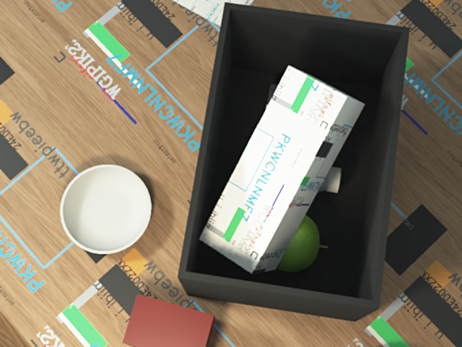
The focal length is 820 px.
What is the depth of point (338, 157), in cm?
100.9
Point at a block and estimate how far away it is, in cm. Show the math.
Pixel: (167, 325)
Endpoints: (129, 318), (209, 340)
Size in the image = sqrt((209 - 129)^2 + (340 - 318)^2) = 83 px
Real size: about 9.1 cm
Distance = focal length * real size / size in the image = 820 * 9.1 / 83 = 89.9 cm
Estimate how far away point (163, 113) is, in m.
1.03
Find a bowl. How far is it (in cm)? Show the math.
Pixel: (105, 209)
Endpoints: (60, 209), (150, 209)
Size in the image = 150 - 60 = 90 px
Real size: about 10.7 cm
Distance = focal length * real size / size in the image = 820 * 10.7 / 90 = 97.5 cm
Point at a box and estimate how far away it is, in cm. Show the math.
Pixel: (281, 171)
Endpoints: (233, 261), (327, 84)
Size in the image = sqrt((327 - 233)^2 + (261 - 84)^2) = 200 px
Real size: about 20.8 cm
Distance = focal length * real size / size in the image = 820 * 20.8 / 200 = 85.3 cm
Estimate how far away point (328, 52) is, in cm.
94.9
